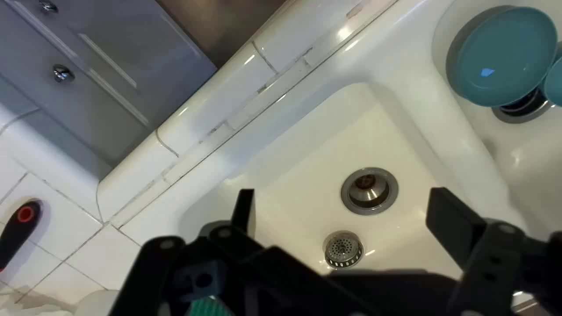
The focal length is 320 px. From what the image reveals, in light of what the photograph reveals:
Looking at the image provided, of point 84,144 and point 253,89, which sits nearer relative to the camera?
point 253,89

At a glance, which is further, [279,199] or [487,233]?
[279,199]

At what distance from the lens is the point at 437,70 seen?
375 millimetres

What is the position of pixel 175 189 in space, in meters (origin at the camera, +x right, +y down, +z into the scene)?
(-0.136, 0.037, 0.405)

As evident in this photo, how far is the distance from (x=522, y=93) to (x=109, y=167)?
0.634 metres

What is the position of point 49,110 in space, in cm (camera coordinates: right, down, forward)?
(-32.0, -6.8, 44.2)

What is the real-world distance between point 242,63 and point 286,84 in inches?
1.95

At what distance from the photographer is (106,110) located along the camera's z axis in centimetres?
53.8

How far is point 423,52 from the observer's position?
1.165ft

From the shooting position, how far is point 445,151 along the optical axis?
1.368ft

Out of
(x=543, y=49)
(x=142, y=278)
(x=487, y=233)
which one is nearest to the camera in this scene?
(x=142, y=278)

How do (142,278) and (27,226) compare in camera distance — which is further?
(27,226)

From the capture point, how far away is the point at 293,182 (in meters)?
0.637

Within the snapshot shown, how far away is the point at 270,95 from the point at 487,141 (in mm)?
467

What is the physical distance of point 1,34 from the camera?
0.455 metres

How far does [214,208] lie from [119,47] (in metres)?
0.363

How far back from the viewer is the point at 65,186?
42.6cm

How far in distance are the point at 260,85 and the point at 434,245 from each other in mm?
506

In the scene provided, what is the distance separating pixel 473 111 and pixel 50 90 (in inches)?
26.85

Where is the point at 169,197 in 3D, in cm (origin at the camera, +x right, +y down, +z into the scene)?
(-14.6, 4.8, 41.3)

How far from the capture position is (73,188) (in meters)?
0.426

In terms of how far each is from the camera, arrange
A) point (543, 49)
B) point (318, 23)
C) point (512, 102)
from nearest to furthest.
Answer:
point (318, 23), point (543, 49), point (512, 102)

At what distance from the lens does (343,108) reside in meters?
0.561
